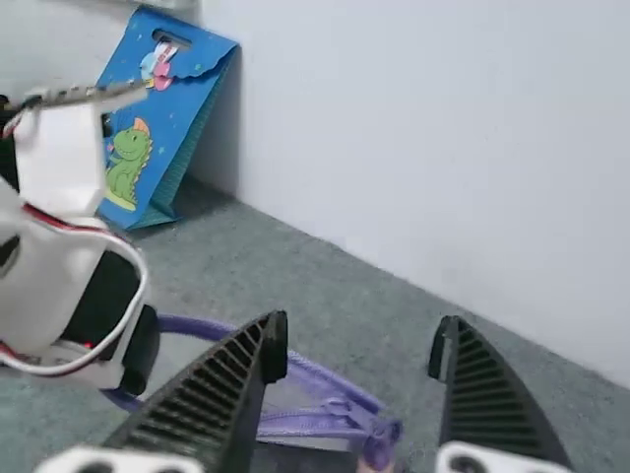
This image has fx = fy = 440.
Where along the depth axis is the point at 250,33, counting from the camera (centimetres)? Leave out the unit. 53.9
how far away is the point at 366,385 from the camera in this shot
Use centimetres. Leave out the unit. 40.4
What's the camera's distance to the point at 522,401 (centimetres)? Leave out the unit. 8.8
